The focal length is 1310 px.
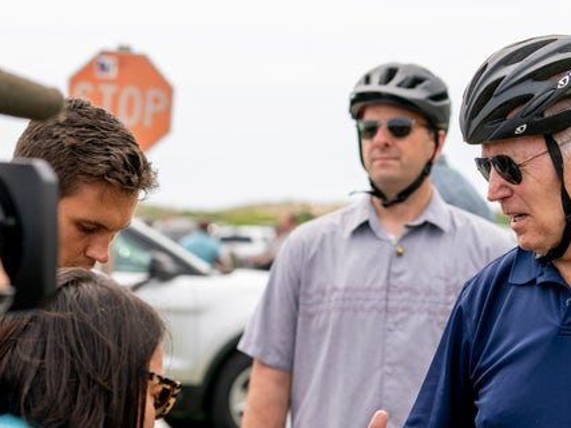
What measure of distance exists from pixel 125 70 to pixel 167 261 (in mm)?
1877

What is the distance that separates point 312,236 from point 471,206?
4.94ft

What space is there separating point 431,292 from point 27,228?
3.59 m

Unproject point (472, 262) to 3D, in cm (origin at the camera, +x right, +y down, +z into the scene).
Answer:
(78, 20, 548)

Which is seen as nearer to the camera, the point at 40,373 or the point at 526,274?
the point at 40,373

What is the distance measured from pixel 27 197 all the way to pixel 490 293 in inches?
81.3

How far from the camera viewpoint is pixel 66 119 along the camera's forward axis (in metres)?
4.18

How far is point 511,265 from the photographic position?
3806mm

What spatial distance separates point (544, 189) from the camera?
3.75 metres

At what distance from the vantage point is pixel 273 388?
18.1 feet

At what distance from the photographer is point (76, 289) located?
330 centimetres

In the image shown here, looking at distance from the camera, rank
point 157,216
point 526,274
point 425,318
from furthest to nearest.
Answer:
point 157,216 → point 425,318 → point 526,274

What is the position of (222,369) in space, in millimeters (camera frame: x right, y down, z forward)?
(-561, 1390, 11716)

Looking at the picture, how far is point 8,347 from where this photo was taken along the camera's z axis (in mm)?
3161

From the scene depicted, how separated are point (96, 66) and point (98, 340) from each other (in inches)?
312

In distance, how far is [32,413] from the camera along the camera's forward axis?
3056mm

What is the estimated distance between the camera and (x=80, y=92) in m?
10.9

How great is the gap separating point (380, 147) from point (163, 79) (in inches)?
215

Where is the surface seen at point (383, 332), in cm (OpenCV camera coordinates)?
(39, 48, 531)

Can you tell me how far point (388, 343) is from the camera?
5.29m

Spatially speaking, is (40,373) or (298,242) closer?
(40,373)

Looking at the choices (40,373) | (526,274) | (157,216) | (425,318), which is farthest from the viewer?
(157,216)

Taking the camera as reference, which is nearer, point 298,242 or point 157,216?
point 298,242
